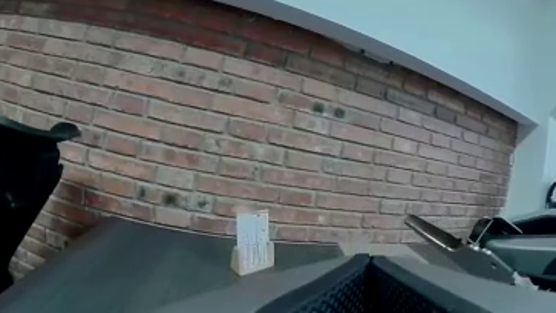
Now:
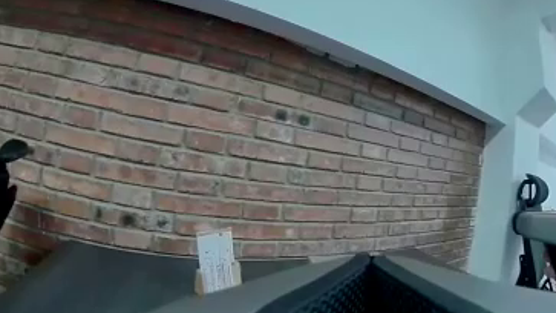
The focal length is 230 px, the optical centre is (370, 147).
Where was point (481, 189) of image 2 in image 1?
[510, 189]
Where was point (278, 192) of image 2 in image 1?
[312, 180]
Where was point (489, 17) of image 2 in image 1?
[524, 15]
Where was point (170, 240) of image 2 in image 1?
[209, 219]
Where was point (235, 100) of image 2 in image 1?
[275, 92]
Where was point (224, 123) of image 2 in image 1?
[265, 113]
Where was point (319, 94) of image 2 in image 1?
[354, 89]
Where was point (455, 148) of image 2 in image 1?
[486, 146]
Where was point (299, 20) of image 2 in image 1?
[337, 18]
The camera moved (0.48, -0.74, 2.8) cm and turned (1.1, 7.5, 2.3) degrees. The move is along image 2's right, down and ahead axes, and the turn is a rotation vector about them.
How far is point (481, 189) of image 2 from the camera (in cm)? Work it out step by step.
Match in image 1: (510, 189)
Lens distortion: too large to triangulate
Estimated depth ≈ 124.4 cm
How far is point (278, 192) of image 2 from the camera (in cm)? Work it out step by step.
Match in image 1: (312, 180)
Lens distortion: small
Corrected for the turn = (312, 180) rotated by (-1.1, -7.5, -2.3) degrees = (280, 189)
Disparity in y = 189 - 192 = -3 px, too small to triangulate
Estimated depth ≈ 65.3 cm
